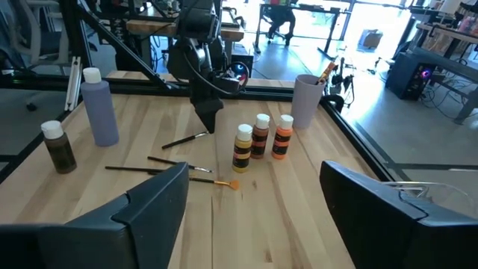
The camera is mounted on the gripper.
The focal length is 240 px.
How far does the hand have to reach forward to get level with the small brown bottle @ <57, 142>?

283 millimetres from the fingertips.

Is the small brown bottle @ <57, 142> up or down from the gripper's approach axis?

Go down.

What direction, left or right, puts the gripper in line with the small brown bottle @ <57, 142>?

I'm going with left.

